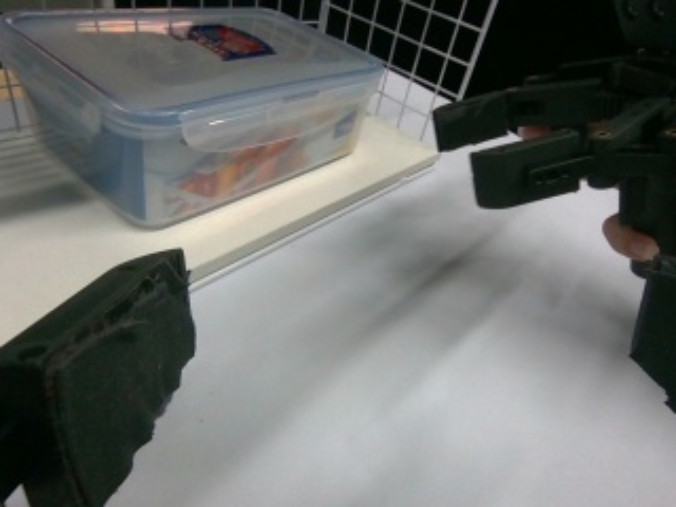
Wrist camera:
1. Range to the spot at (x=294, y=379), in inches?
8.2 in.
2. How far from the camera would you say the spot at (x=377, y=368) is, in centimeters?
22.2 cm.
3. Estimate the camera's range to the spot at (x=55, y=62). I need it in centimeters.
21.8 cm.
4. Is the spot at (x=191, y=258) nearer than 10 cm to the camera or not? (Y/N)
N.
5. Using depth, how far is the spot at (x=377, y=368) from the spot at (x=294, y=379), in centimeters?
4.1 cm.
